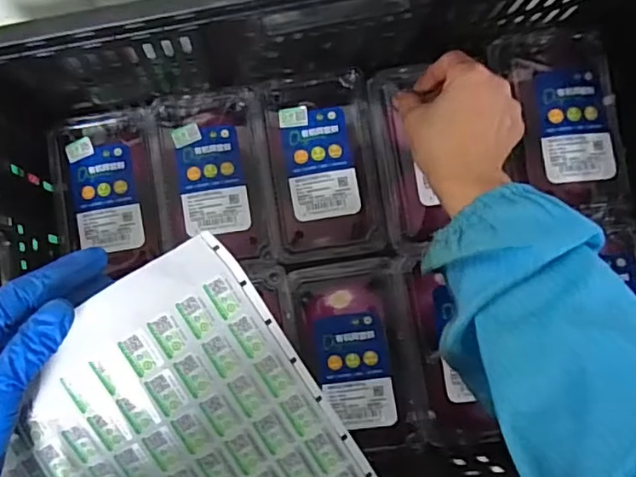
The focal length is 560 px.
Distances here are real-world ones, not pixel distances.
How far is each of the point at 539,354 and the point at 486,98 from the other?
0.203m

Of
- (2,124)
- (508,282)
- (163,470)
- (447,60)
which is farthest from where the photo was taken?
(447,60)

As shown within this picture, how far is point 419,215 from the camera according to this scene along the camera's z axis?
0.528 meters

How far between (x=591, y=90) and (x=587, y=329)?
29.3cm

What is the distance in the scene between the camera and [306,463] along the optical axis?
345 millimetres

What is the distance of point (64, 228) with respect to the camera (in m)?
0.512

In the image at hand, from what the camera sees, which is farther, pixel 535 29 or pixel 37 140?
pixel 535 29

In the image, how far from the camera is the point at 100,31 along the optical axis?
383 mm

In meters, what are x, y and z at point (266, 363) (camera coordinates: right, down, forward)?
(-0.033, 0.076, 0.339)

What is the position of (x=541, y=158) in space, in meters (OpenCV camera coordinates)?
(0.189, -0.070, 0.535)

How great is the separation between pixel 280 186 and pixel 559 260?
0.789 feet

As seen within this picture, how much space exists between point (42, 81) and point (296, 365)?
0.367 metres

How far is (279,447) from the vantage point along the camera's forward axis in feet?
1.117

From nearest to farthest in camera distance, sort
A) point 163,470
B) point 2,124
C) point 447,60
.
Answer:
point 163,470 < point 2,124 < point 447,60

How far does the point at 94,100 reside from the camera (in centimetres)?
51.2

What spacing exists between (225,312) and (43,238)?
245mm

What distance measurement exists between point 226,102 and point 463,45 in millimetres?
228

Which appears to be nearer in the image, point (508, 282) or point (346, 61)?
point (508, 282)

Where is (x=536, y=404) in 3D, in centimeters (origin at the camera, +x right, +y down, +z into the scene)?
(11.5, 9.0, 33.2)

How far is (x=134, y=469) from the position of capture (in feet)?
1.050

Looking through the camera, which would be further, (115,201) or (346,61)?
(346,61)

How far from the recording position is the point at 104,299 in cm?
30.8

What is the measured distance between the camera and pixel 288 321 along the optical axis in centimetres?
51.4
